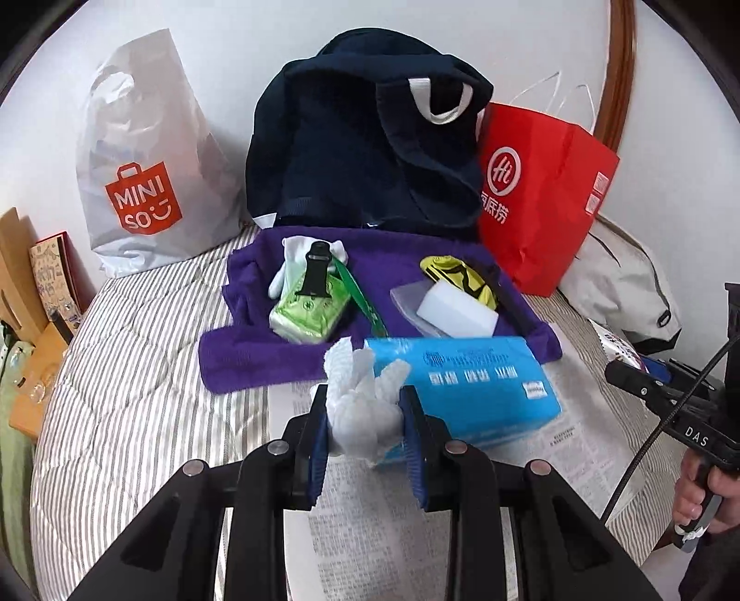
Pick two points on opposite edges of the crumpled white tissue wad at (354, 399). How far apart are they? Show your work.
Physical size ≈ 2.9 cm
Opposite edges: (326, 396), (398, 405)
Size in the image = √((398 − 326)² + (405 − 396)²) = 73 px
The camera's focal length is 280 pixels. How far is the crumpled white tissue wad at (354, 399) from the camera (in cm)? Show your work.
Depth = focal length × physical size ÷ size in the image = 280 × 2.9 ÷ 73 = 11.1 cm
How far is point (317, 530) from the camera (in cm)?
15.3
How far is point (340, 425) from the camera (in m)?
0.099
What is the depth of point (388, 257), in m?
0.392
